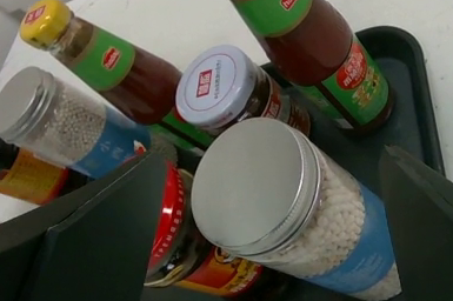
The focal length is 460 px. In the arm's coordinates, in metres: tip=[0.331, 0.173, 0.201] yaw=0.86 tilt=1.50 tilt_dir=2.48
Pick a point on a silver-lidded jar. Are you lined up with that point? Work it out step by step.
Silver-lidded jar: pixel (308, 225)
Spot straight below the gripper: (435, 278)
Offset right in the image: about -0.012 m
Offset up in the image: about -0.005 m, ignoring height (the point only appears above the landing spot because of the viewpoint)
Image right, in the arm's axes = (cos(yaw), sin(yaw)) = (cos(0.86), sin(0.86)) = (0.652, 0.758)
Image up, in the arm's axes = (-sin(yaw), cos(yaw)) = (-0.758, 0.652)
Move = offset right * image right + offset up * image up = -0.012 * (0.652, 0.758) + (-0.005) * (-0.758, 0.652) = (-0.004, -0.012) m
Target = tip + move = (0.331, 0.173) + (-0.004, -0.012) = (0.327, 0.161) m
Length of the move = sqrt((-0.004)^2 + (-0.012)^2) = 0.013 m
Lined up (within 0.02 m)? 0.013 < 0.02, so yes
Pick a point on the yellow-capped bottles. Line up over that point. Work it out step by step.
Yellow-capped bottles: pixel (297, 25)
Spot straight below the gripper: (435, 278)
Offset right in the image: about -0.016 m
Offset up in the image: about 0.108 m
Image right, in the arm's axes = (cos(yaw), sin(yaw)) = (cos(0.86), sin(0.86)) = (0.652, 0.758)
Image up, in the arm's axes = (-sin(yaw), cos(yaw)) = (-0.758, 0.652)
Move = offset right * image right + offset up * image up = -0.016 * (0.652, 0.758) + 0.108 * (-0.758, 0.652) = (-0.092, 0.058) m
Target = tip + move = (0.331, 0.173) + (-0.092, 0.058) = (0.239, 0.231) m
Length of the move = sqrt((-0.092)^2 + 0.058^2) = 0.109 m
Lined up to begin with (within 0.02 m)? 0.109 >= 0.02, so no
